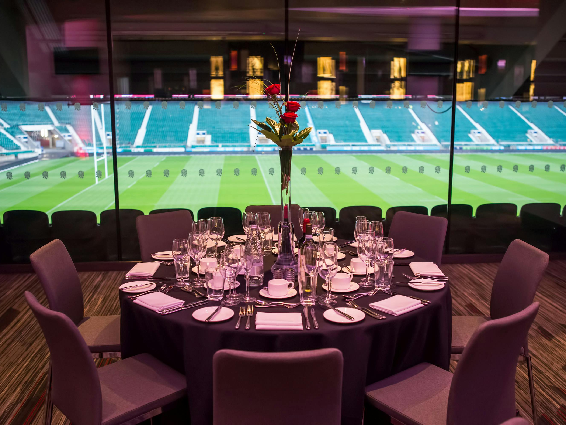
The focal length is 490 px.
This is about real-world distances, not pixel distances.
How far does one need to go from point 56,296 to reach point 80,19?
3684mm

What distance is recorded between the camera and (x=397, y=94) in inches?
227

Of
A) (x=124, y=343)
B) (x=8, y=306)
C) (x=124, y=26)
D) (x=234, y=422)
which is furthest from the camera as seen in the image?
(x=124, y=26)

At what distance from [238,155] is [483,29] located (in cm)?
315

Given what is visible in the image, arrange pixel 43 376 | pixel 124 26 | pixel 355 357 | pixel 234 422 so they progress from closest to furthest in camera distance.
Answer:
1. pixel 234 422
2. pixel 355 357
3. pixel 43 376
4. pixel 124 26

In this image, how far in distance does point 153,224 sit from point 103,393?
1.71 m

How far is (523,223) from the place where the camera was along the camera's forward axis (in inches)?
240

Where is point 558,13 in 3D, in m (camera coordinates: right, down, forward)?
(3.13, -2.25, 5.64)

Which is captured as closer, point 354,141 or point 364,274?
point 364,274

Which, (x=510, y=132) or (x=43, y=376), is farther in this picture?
(x=510, y=132)

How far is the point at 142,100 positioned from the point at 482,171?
4.10 m

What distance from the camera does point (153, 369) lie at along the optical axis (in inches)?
92.2

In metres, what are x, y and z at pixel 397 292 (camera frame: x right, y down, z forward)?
(0.58, 0.40, 2.50)

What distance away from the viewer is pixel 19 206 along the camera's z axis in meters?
5.64

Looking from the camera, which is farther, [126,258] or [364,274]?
[126,258]

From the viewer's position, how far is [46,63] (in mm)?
5269

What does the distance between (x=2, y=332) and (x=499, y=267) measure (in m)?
3.72

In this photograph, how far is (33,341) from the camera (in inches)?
149

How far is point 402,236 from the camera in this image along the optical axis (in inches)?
150

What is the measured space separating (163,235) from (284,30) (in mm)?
2935

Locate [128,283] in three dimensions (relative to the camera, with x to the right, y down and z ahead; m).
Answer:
(-0.83, 0.38, 2.64)

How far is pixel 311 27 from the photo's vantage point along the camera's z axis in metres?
5.52

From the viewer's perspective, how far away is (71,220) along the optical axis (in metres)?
5.63
